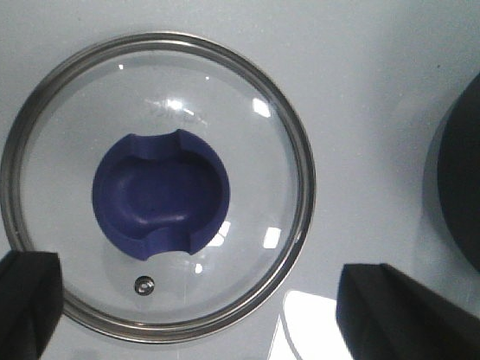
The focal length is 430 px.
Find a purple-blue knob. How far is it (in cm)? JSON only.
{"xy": [163, 195], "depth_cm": 19.2}
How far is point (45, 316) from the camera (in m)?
0.09
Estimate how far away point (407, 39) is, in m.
0.25
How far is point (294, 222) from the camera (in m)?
0.24
